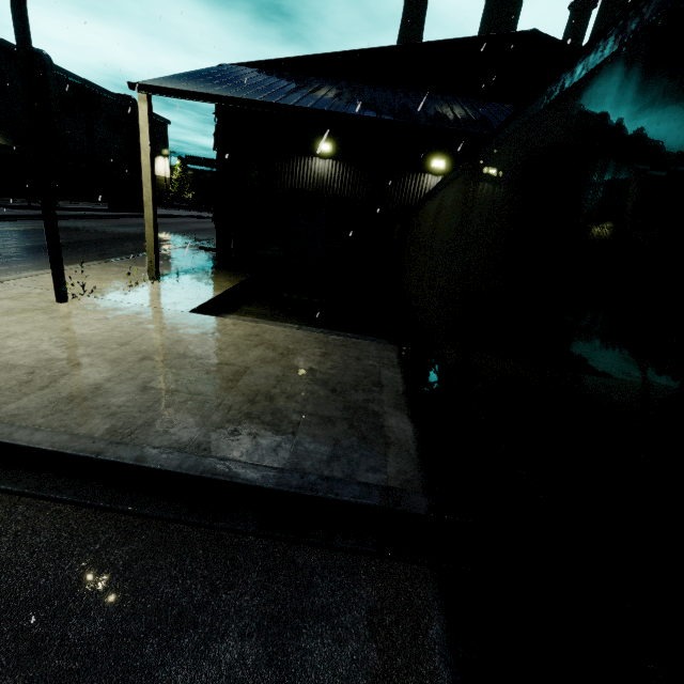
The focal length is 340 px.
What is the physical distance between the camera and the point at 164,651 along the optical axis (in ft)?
8.36

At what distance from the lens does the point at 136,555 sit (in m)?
3.18

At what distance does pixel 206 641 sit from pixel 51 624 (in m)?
1.18

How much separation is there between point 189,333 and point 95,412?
3.17m

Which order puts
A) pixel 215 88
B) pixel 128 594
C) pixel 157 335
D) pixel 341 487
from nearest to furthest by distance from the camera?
pixel 128 594
pixel 341 487
pixel 157 335
pixel 215 88

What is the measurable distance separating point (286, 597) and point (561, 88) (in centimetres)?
464

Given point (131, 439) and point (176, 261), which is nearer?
point (131, 439)

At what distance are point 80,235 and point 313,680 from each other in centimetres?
2355

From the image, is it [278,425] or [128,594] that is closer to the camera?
[128,594]

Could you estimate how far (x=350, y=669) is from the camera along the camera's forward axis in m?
2.60

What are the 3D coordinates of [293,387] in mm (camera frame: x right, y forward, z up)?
(-852, 5992, -796)

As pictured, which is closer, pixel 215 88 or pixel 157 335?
pixel 157 335

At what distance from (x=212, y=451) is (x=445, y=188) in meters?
5.65

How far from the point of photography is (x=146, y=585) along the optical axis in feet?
9.68

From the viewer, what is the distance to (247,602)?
294 centimetres

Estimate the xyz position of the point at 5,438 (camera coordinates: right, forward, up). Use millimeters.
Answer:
(-3833, 3900, -1103)

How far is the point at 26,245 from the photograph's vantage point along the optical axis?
14.8 metres

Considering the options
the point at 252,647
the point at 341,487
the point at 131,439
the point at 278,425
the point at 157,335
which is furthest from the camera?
the point at 157,335

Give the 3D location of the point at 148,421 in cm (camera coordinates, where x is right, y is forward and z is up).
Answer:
(-259, 457, -106)

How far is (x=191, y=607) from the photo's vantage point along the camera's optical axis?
284 cm

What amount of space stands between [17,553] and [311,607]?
266cm

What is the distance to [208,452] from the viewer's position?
13.7 feet

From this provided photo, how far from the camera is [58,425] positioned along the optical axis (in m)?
4.25
